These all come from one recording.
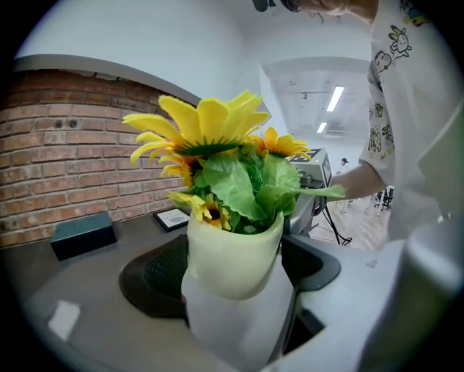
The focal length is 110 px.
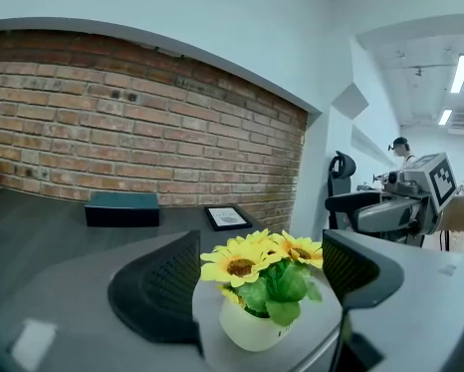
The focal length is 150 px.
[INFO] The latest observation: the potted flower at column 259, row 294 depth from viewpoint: 7 in
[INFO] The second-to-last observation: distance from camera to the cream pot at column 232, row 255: 3 in
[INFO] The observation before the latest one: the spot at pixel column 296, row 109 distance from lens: 108 in
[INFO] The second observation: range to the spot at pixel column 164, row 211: 25 in
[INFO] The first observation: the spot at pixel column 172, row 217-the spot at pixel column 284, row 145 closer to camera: the spot at pixel column 284, row 145
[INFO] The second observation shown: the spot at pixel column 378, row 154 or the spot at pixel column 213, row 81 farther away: the spot at pixel column 378, row 154
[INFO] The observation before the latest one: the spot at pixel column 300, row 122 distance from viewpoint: 140 in
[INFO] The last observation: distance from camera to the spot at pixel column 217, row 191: 31 in
